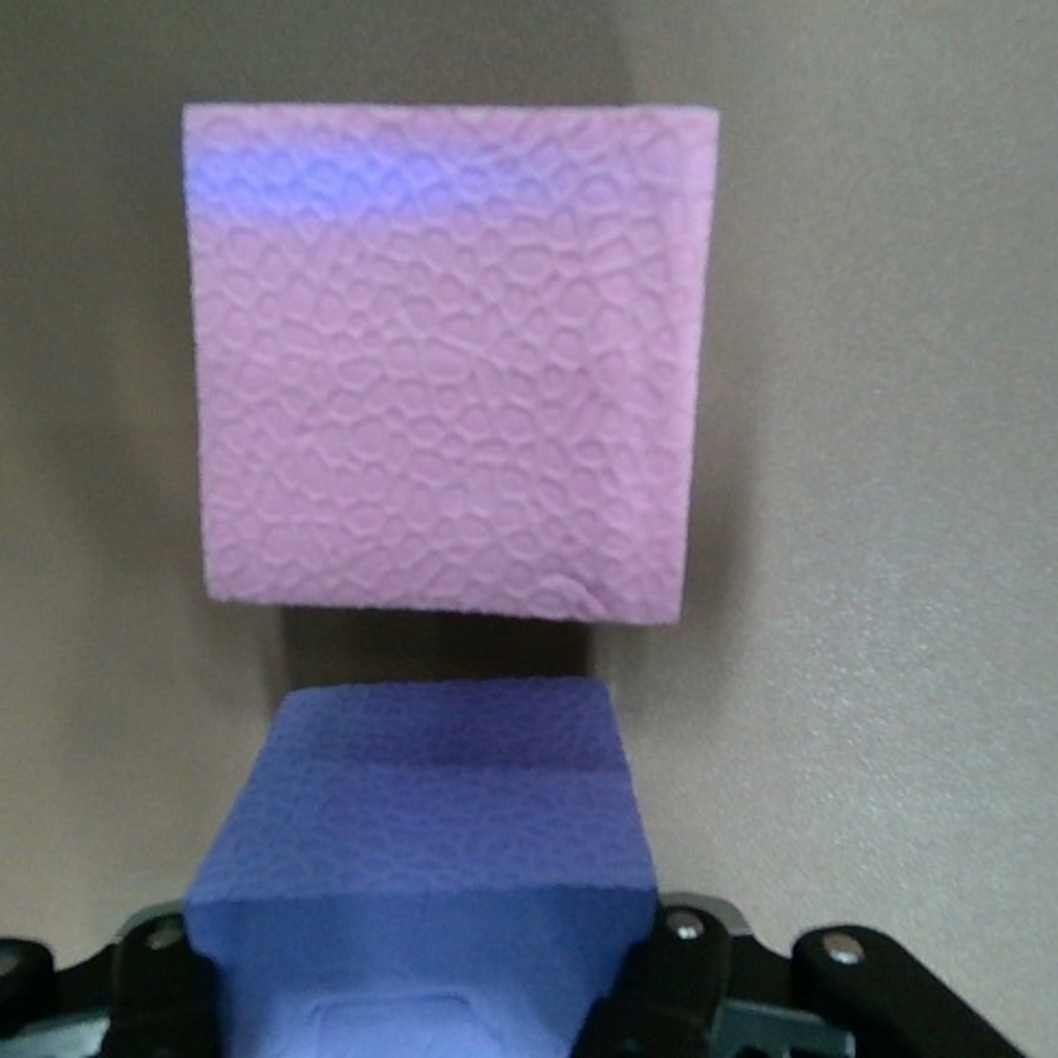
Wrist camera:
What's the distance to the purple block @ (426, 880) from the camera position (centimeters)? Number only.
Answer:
10.5
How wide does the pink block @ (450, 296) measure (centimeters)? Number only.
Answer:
6.0
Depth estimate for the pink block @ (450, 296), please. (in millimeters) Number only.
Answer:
100
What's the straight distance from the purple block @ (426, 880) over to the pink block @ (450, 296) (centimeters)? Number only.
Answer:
7.1
